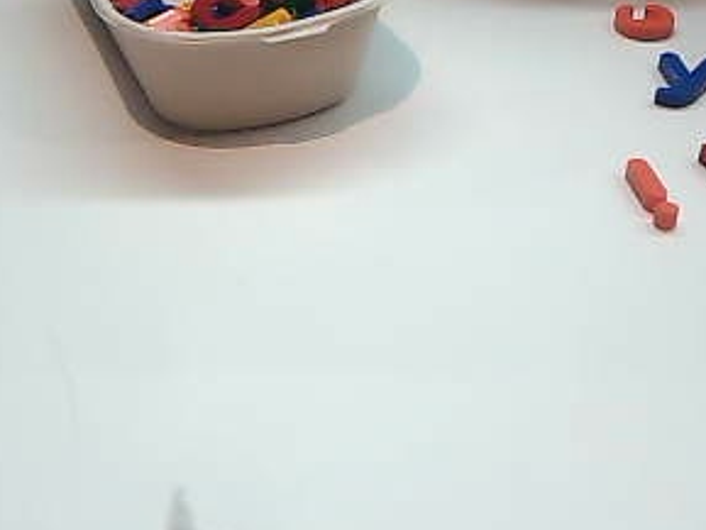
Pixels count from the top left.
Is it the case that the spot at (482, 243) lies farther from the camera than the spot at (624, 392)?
yes
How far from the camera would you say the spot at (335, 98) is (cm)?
40.5 cm
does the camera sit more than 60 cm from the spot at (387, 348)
no
